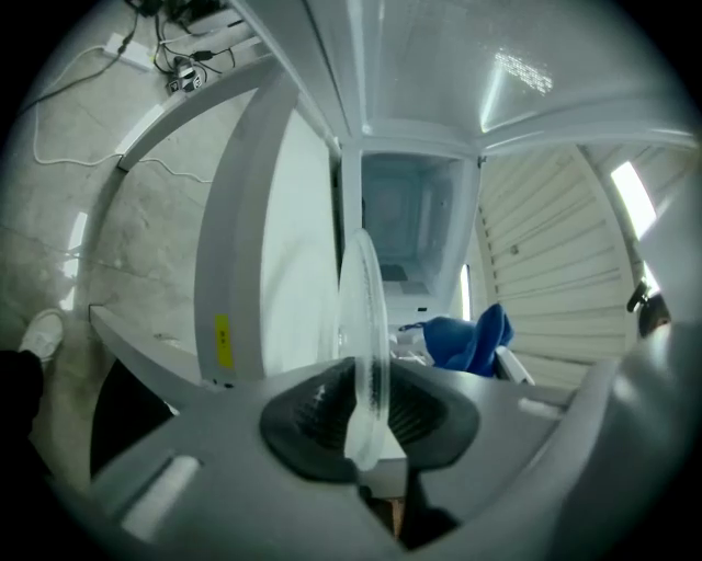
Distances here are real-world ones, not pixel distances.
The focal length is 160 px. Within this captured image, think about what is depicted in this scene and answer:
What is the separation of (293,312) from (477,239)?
9.753ft

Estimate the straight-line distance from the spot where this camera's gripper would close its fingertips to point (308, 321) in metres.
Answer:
0.079

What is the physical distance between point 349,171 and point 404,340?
0.349m

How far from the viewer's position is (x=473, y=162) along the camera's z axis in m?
0.209

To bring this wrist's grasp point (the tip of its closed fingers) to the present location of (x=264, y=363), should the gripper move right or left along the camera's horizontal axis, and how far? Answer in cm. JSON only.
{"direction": "left", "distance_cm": 6.4}

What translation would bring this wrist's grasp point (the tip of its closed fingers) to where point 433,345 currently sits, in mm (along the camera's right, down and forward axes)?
(118, 60, 138)

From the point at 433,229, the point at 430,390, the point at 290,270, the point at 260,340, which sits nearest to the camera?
the point at 430,390

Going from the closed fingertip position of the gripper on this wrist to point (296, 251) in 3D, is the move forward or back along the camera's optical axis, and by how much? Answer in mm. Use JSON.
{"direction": "forward", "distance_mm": 26}

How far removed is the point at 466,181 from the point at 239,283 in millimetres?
341

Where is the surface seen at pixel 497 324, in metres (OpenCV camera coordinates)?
(0.178, 0.060, 0.168)

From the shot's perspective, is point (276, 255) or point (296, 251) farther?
point (296, 251)

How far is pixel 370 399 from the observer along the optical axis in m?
0.096

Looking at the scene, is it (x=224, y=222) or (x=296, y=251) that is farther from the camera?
(x=296, y=251)

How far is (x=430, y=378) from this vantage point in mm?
72

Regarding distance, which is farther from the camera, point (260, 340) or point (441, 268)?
point (441, 268)

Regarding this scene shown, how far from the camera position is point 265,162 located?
0.091 meters

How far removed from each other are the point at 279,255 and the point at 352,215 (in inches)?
7.54

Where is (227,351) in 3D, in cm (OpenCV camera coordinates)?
(-8.7, 5.0, 8.8)

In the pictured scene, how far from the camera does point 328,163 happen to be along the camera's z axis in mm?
224

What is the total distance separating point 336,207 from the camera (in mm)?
295

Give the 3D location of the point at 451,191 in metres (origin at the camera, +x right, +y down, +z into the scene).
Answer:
(0.183, -0.169, 0.274)

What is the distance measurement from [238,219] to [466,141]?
0.925 ft

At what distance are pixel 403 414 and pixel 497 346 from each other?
17.6 centimetres

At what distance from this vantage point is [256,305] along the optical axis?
8.6 cm

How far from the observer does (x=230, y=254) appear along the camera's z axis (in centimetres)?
9.0

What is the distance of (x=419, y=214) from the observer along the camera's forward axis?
0.462 meters

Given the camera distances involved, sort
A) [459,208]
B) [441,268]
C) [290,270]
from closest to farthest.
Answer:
[290,270] → [459,208] → [441,268]
